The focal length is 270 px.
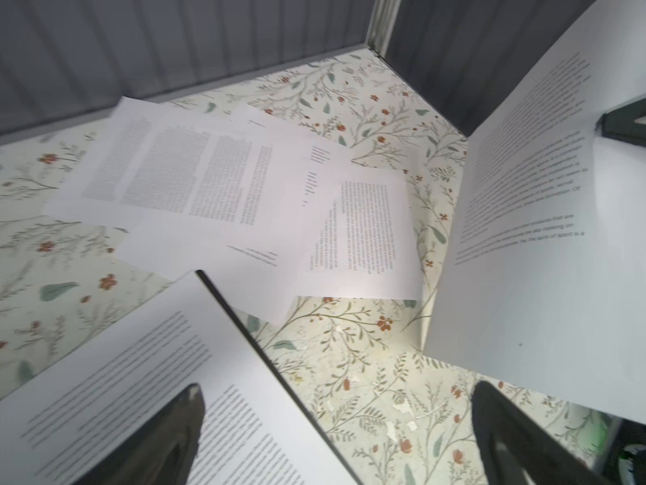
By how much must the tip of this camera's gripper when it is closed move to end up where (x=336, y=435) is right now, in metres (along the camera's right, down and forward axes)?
(0.010, 0.129, 0.177)

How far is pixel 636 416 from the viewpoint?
0.140m

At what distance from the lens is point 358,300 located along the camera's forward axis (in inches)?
13.32

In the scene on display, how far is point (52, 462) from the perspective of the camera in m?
0.236

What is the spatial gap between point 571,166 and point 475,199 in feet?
0.325

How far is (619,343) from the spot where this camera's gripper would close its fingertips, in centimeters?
17.8

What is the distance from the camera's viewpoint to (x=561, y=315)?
0.170m

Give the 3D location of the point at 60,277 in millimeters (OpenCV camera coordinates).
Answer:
(-280, 35, 306)

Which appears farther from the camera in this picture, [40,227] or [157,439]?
[40,227]

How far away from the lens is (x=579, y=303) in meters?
0.165

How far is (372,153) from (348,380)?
1.088 feet

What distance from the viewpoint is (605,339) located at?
0.153 m

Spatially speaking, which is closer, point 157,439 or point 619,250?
point 157,439

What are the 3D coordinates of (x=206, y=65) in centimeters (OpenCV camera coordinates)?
(-20.4, -29.1, 48.9)

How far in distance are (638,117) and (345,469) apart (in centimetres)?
34.8

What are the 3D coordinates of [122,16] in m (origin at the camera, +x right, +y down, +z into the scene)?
(-0.270, -0.285, 0.382)

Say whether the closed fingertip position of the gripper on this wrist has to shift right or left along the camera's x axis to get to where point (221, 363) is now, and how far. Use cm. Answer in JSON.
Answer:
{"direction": "left", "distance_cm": 10.8}

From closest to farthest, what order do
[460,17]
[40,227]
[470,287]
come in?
[470,287] < [40,227] < [460,17]

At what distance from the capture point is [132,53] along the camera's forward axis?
0.418 m

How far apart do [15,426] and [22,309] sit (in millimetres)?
102

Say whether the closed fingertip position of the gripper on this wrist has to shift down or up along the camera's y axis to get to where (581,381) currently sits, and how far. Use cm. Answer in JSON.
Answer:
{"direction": "down", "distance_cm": 2.7}

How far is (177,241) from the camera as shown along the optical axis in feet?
1.122

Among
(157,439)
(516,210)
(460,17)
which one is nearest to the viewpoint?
(157,439)

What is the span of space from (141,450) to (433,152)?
1.712ft

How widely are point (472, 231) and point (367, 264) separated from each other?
0.444 ft

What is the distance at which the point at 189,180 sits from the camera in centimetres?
38.6

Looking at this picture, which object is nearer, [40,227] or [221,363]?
[221,363]
